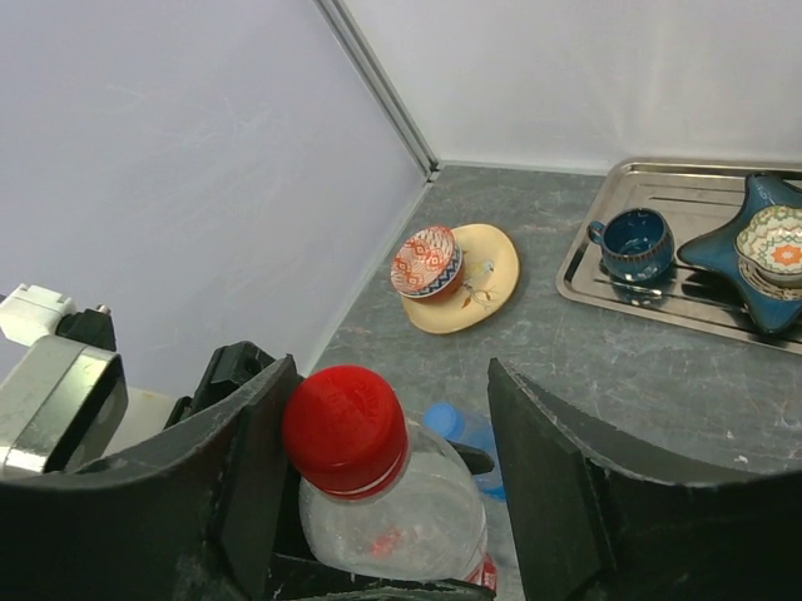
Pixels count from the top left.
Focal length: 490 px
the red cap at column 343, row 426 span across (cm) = 3.0
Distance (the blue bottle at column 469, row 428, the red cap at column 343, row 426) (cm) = 33.2
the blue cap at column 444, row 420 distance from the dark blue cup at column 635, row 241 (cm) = 39.2
